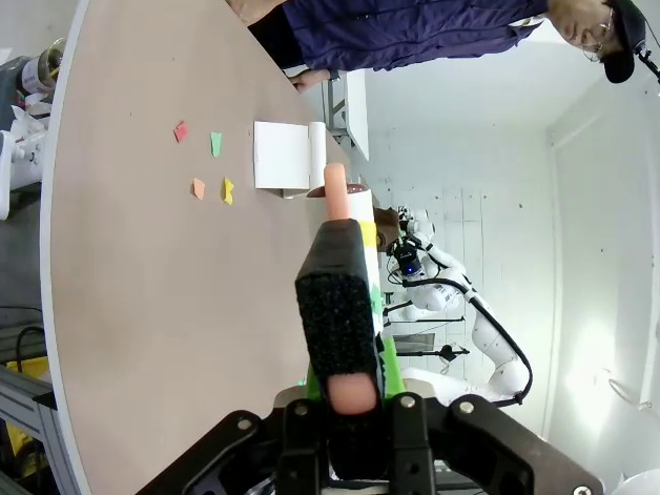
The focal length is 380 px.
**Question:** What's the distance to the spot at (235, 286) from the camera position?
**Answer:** The z-distance from the camera to the spot at (235, 286) is 481 millimeters.

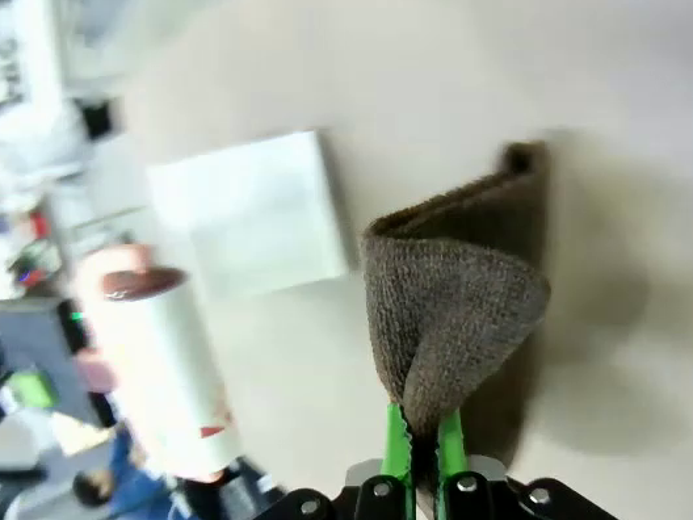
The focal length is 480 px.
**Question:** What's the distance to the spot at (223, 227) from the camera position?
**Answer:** The z-distance from the camera to the spot at (223, 227) is 311 millimeters.

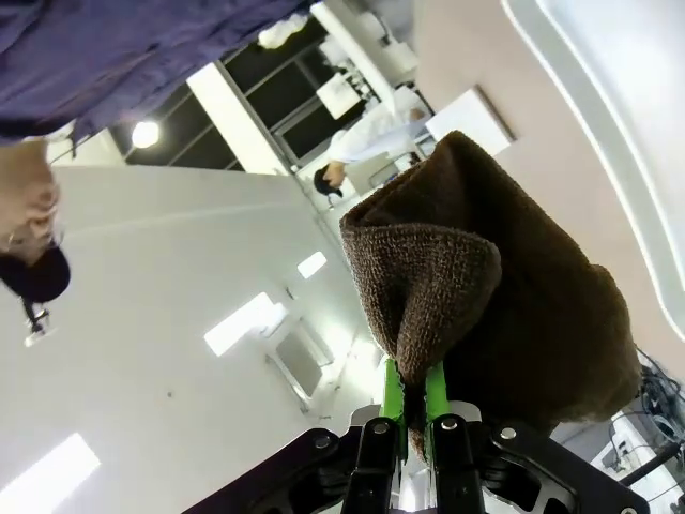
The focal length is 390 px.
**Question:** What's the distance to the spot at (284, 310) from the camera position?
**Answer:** The z-distance from the camera to the spot at (284, 310) is 3465 millimeters.

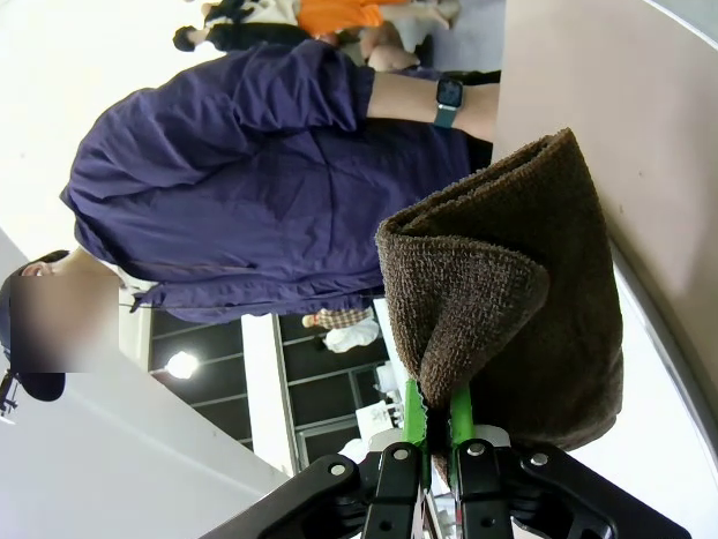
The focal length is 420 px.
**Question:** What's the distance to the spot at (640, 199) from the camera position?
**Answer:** The z-distance from the camera to the spot at (640, 199) is 211 millimeters.

